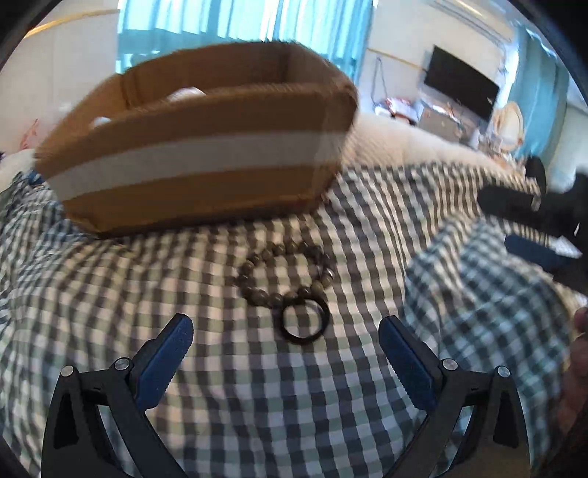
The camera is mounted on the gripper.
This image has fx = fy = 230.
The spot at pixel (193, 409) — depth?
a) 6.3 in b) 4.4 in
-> b
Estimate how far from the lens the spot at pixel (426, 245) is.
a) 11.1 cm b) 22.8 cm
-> b
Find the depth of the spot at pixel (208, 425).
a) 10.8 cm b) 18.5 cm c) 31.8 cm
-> a
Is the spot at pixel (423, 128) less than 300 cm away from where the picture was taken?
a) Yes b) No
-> a
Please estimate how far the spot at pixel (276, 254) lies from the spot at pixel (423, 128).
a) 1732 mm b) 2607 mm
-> a
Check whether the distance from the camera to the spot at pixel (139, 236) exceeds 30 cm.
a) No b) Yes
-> a
